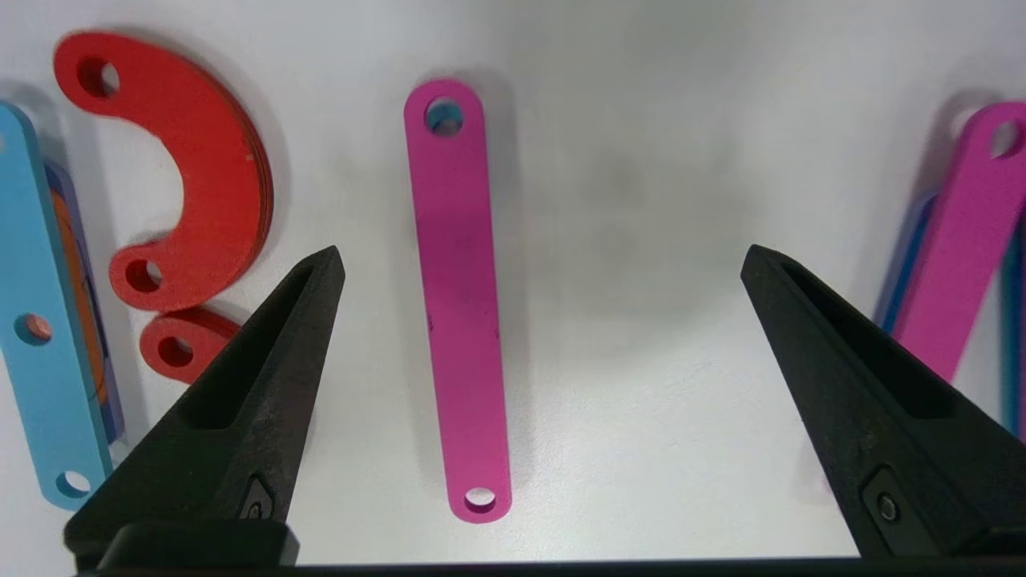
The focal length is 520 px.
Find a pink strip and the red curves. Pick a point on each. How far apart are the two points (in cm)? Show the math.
Pink strip: pixel (461, 297), depth ≈ 14.2 cm
Red curves: pixel (204, 184), depth ≈ 13.3 cm
Gap in the image plane ≈ 7.2 cm
Depth gap = 14.2 - 13.3 = 0.9 cm
Total distance = sqrt(gap in the image plane^2 + depth gap^2) = sqrt(7.2^2 + 0.9^2) = 7.3 cm
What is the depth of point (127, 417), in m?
0.162
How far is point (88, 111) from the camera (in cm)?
12.7
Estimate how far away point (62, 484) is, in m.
0.156
